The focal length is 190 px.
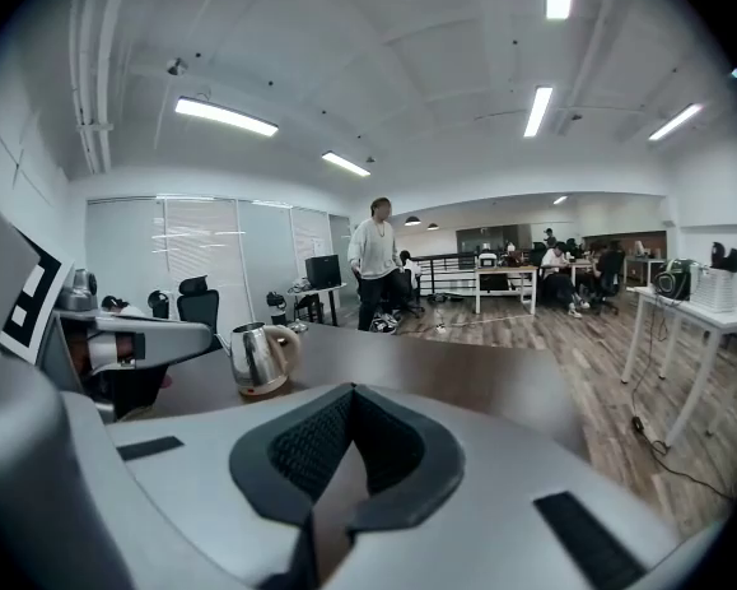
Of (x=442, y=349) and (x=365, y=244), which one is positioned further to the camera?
(x=365, y=244)

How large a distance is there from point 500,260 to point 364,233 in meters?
2.399

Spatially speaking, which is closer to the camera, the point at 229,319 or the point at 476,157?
the point at 229,319

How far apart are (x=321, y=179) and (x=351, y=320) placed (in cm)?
334.5

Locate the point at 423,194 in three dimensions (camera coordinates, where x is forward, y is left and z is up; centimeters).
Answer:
(414.0, -130.0, 234.6)

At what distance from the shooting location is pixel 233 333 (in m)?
0.440

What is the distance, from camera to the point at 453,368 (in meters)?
0.489

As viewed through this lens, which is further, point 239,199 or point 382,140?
point 382,140

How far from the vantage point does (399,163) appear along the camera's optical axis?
4138 mm

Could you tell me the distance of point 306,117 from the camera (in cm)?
233.2

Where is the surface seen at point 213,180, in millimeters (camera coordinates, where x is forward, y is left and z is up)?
(2139, 2334, 1741)

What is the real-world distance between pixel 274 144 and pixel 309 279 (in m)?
2.754

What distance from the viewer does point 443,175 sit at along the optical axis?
3789mm

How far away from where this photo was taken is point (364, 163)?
427.8 cm

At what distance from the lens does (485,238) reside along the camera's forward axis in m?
4.971

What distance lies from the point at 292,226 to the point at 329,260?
4.682 feet

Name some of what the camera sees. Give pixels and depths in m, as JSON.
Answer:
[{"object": "kettle", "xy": [259, 356], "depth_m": 0.445}]

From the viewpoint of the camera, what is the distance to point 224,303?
8.085 feet
